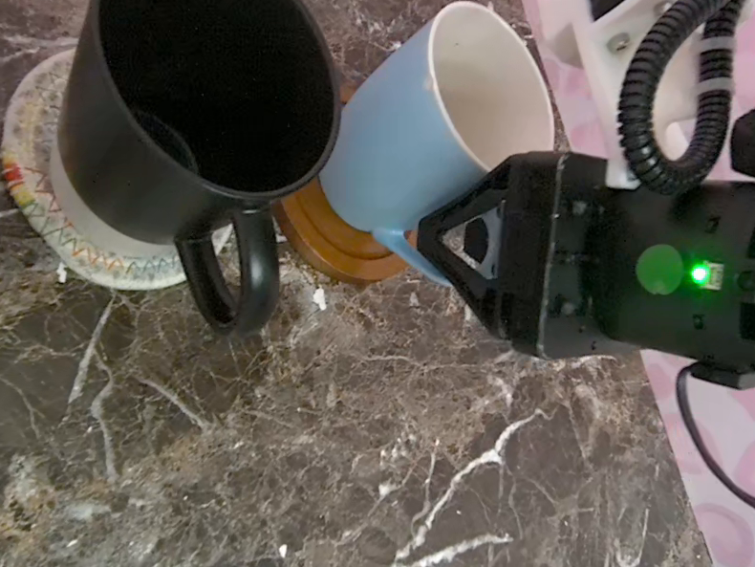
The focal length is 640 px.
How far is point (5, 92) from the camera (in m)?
0.272
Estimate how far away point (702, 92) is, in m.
0.195
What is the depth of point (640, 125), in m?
0.186
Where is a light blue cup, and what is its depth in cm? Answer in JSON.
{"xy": [420, 110], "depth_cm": 26.5}
